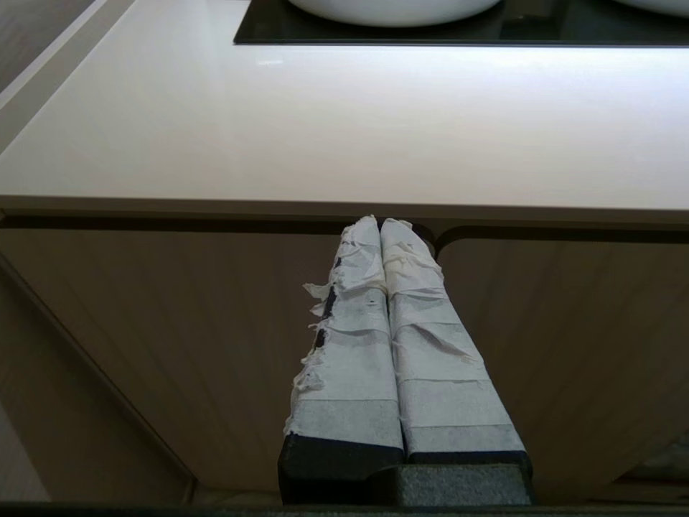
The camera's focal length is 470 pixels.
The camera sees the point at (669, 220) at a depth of 0.385 metres.
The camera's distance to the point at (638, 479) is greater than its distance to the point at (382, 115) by 0.478 metres.
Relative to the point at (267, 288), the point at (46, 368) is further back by 0.104 metres.
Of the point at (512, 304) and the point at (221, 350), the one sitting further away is the point at (221, 350).
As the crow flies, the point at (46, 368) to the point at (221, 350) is 0.227 metres.
